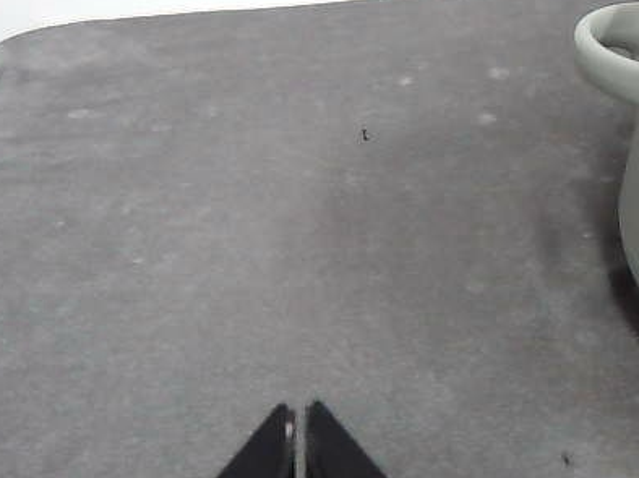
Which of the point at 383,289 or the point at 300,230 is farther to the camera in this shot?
the point at 300,230

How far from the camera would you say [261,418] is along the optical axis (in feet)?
0.93

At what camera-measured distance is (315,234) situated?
387 mm

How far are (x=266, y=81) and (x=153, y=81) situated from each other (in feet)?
0.32

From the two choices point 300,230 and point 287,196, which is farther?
point 287,196

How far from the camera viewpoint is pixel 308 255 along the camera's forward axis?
1.218 ft

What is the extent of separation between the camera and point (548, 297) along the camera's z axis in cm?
32.5

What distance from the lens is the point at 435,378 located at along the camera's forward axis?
29.1cm

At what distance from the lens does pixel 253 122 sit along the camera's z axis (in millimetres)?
512

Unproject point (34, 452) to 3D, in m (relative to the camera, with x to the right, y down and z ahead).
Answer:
(-0.108, 0.082, 0.279)

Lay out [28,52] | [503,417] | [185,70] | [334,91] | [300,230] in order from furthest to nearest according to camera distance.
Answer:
[28,52], [185,70], [334,91], [300,230], [503,417]

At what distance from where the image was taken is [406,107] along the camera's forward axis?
1.664 feet

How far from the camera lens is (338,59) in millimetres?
599

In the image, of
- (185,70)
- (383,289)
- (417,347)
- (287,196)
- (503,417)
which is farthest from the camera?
(185,70)

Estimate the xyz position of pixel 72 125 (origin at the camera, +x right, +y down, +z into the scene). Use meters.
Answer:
(-0.182, -0.083, 0.541)

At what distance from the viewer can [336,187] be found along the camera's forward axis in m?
0.43

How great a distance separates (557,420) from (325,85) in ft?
1.16

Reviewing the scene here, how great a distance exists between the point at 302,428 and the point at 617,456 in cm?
11.1

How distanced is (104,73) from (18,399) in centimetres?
39.2

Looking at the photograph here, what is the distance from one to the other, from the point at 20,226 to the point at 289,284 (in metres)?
0.17

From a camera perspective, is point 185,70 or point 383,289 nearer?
point 383,289

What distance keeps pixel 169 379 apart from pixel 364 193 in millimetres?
164

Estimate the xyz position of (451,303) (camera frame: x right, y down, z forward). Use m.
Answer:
(0.059, 0.029, 0.329)
